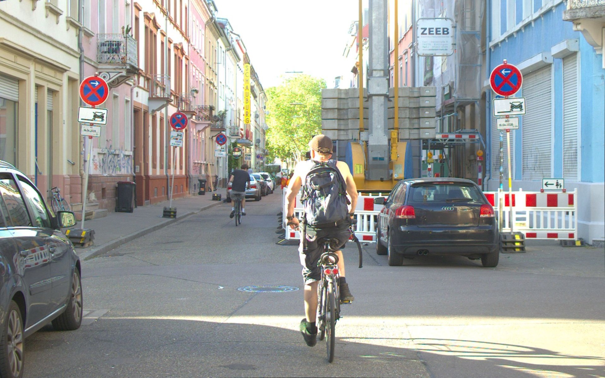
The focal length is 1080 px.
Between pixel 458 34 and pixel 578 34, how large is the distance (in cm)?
963

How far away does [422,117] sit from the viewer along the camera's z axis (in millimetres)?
30270

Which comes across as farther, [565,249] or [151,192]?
[151,192]

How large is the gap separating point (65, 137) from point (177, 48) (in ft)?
75.5

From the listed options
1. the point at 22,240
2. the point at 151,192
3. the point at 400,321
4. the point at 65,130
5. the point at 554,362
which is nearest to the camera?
the point at 22,240

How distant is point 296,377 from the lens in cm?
794

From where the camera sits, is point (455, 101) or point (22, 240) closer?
point (22, 240)

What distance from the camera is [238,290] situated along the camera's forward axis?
13666 millimetres

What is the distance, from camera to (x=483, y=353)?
9056 mm

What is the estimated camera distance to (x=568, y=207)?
20603 mm

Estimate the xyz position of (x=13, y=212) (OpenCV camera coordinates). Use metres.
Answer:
(-2.12, 0.20, 7.95)

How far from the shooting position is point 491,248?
16765mm

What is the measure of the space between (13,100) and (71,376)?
17.8 meters

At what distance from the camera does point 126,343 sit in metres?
9.49

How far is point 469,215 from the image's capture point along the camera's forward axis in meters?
16.7

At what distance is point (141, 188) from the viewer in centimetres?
3624

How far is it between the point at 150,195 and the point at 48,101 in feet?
54.2

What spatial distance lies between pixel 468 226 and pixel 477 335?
666cm

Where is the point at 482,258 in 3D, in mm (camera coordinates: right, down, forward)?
(2923, 1173, 17343)

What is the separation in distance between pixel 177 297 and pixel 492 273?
5.39m

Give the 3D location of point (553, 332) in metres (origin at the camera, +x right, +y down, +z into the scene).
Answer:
(2.42, 1.39, 10.31)

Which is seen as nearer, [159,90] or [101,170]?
[101,170]

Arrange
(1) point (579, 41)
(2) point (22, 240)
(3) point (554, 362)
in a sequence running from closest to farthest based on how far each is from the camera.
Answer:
1. (2) point (22, 240)
2. (3) point (554, 362)
3. (1) point (579, 41)
